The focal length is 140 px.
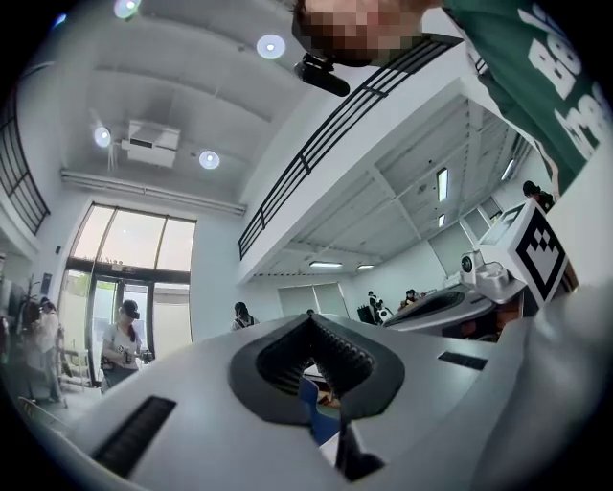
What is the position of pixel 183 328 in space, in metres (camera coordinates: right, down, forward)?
(-2.676, 1.857, 2.266)

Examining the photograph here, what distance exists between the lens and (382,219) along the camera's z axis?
9.187ft

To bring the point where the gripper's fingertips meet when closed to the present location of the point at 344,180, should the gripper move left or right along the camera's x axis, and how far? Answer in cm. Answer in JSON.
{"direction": "right", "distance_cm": 38.6}

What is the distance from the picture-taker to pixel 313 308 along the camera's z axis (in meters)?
4.475

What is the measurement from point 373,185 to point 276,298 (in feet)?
11.612

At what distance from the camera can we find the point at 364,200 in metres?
2.205

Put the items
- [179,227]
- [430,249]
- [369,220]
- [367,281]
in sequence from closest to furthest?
[369,220] < [179,227] < [430,249] < [367,281]

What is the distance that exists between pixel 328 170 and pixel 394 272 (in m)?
5.194

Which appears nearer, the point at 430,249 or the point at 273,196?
the point at 273,196

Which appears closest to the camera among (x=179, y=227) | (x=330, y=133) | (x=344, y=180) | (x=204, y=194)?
(x=344, y=180)

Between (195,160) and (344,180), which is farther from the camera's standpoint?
(195,160)

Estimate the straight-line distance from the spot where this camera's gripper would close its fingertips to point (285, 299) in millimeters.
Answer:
4282

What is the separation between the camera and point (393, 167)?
1.670 meters

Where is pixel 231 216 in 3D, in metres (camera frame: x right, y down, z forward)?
(-2.403, -0.832, 4.215)

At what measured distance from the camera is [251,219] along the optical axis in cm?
370.5

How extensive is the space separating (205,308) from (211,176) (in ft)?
12.508

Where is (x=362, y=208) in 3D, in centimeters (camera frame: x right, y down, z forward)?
(95.5, -59.0, 237.9)

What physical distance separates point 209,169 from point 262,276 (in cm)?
365.9

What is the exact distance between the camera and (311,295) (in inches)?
185.91

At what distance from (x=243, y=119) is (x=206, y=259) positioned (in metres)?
3.742

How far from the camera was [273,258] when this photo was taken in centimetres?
309.8

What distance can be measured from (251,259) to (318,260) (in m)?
1.581

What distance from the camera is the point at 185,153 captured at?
9.653 ft

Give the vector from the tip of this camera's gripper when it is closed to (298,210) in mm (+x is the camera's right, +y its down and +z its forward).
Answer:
(-128, -478, 1765)

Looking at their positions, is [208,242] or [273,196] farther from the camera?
[208,242]

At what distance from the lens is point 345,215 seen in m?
2.434

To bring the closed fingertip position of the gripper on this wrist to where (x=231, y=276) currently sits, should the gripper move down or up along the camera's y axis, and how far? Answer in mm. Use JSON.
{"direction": "down", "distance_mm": 808}
